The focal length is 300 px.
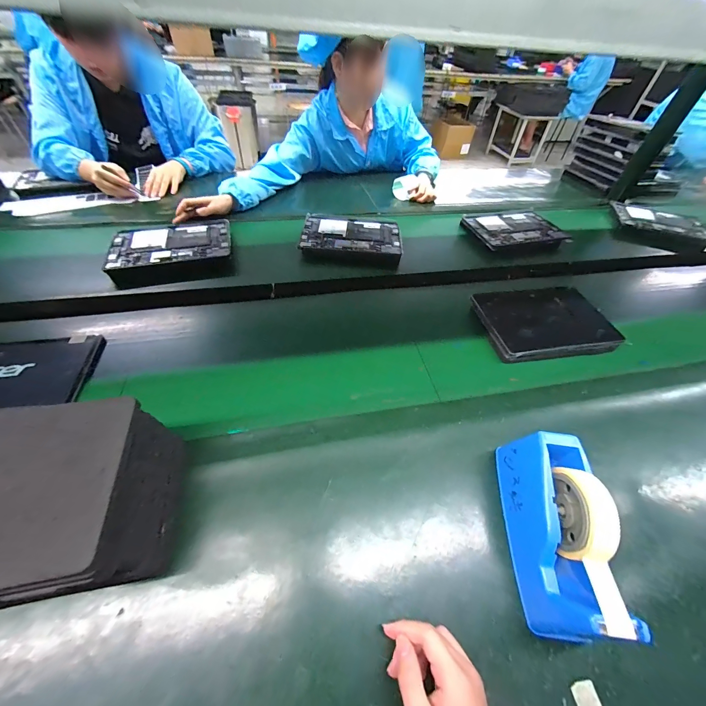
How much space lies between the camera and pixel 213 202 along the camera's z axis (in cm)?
76.8

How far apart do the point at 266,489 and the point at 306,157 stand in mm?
996

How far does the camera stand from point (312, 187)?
104.3 centimetres

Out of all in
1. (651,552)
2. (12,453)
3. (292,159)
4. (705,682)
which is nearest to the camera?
(12,453)

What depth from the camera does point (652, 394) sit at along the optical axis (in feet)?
1.718

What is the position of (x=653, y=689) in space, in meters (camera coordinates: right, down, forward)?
(0.306, 0.343, 0.305)

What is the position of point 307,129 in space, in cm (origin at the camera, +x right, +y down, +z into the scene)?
(-14.4, -70.4, 94.2)

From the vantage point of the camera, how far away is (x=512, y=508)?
37.8 centimetres

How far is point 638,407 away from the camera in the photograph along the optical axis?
1.691ft

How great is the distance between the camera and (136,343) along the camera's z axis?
0.536 metres

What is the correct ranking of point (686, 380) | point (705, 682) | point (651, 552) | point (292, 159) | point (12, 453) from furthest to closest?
point (292, 159), point (686, 380), point (651, 552), point (705, 682), point (12, 453)

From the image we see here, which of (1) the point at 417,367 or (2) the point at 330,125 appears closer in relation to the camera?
(1) the point at 417,367

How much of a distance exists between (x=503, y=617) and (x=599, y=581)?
11.0cm

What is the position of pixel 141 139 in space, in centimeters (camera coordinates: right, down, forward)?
(-71.0, -71.5, 100.1)

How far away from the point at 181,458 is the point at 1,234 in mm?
1000

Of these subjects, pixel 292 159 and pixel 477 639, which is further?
pixel 292 159

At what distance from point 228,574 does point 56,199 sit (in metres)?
1.107

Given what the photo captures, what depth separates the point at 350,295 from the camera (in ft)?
2.778

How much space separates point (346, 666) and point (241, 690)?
0.102 meters

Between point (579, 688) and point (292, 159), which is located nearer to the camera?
point (579, 688)

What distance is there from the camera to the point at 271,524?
36.9 centimetres

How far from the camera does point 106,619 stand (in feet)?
1.026

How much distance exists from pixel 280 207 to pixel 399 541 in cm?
93.6
